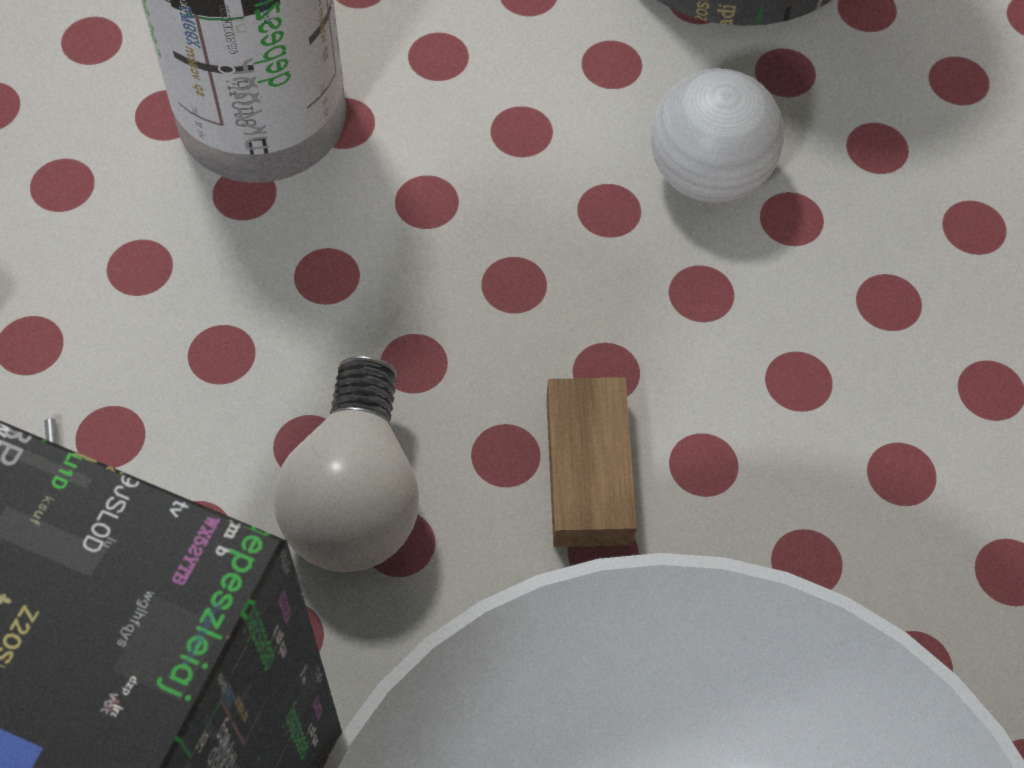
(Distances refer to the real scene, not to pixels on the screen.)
Input: Point 819,695 is how far from point 694,764?
Output: 3.8 cm
Input: How far from the ball @ 717,135 is the block @ 590,462?
Output: 10.3 cm
Input: distance from camera to the bulb @ 350,477?
Output: 40.8 cm
Input: Determine whether the block @ 590,462 is positioned at a distance of less than 20 cm from the camera. Yes or no?
Output: no
Input: Order point 475,758 and the ball @ 717,135 by distance to the camera: which is closest?
Output: point 475,758
Input: Which is nearer to the camera, would you say: point 509,741 or point 91,353?
Output: point 509,741
Input: Tell me the distance between the bulb @ 350,477 and point 509,741.
Output: 7.7 cm
